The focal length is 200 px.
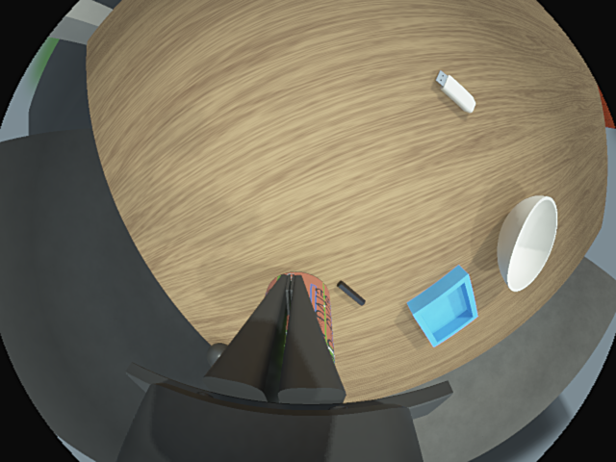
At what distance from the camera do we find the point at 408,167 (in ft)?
0.502

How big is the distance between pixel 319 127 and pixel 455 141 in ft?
0.423

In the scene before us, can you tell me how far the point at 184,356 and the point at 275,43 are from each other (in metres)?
0.683

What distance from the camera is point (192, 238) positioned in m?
0.185

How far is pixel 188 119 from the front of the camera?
0.142 m

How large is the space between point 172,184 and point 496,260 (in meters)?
0.392

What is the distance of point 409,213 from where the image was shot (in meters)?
0.168

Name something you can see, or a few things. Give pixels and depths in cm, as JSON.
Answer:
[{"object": "bowl", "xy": [526, 241], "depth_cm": 15.9}, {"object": "tray", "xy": [447, 309], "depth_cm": 20.7}, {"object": "plug", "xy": [455, 91], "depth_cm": 11.5}]

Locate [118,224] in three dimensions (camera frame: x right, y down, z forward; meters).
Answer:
(-0.510, -0.017, 0.374)

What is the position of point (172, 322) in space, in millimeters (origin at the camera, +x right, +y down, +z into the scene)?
(-387, 263, 445)

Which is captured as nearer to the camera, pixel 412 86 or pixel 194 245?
pixel 412 86

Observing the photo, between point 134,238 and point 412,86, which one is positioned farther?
point 134,238

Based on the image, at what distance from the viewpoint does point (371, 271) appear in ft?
0.625

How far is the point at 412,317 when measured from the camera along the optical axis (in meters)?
0.214

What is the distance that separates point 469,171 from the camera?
14.9 cm

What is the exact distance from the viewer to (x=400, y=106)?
13.4 centimetres

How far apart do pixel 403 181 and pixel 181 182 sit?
20.4 centimetres

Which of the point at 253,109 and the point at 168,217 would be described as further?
the point at 168,217
